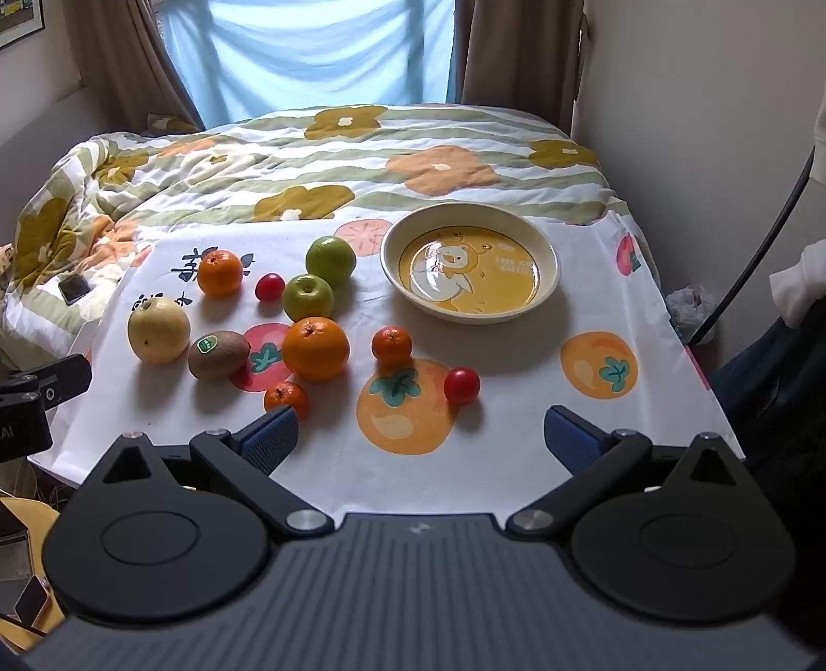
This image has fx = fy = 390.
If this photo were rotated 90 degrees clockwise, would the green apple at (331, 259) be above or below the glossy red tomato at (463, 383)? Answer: above
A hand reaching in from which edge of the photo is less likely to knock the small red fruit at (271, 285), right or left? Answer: right
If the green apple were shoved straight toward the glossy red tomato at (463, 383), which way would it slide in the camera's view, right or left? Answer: right
